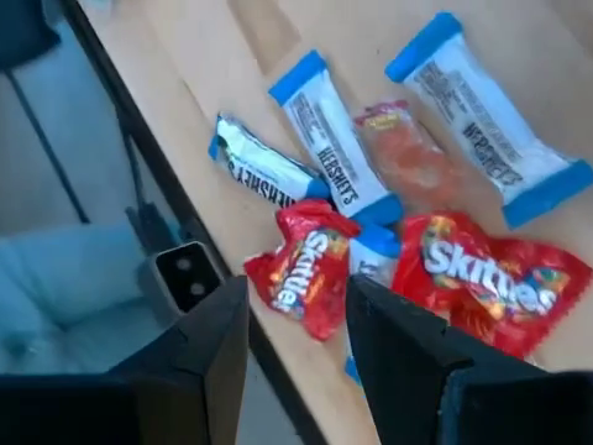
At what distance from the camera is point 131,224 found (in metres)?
0.264

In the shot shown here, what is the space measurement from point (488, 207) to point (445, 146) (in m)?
0.033

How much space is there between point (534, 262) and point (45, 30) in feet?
3.780

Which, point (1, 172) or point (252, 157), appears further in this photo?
point (1, 172)

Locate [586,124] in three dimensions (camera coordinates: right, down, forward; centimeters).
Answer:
(11.1, -3.8, 16.2)

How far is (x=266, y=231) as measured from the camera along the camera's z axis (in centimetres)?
25.4

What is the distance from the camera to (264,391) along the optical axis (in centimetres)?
28.3

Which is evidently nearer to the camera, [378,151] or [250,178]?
[378,151]

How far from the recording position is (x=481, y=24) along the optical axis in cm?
17.3

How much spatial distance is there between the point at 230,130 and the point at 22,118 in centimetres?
223.0

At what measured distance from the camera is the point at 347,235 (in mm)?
211

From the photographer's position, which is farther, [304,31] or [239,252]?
[239,252]

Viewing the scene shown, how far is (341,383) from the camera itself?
0.247 m

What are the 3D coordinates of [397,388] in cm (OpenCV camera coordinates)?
(1.9, 3.1, 7.7)

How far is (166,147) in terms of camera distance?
286 millimetres

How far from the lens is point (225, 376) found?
0.071 metres

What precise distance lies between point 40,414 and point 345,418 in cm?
24.7
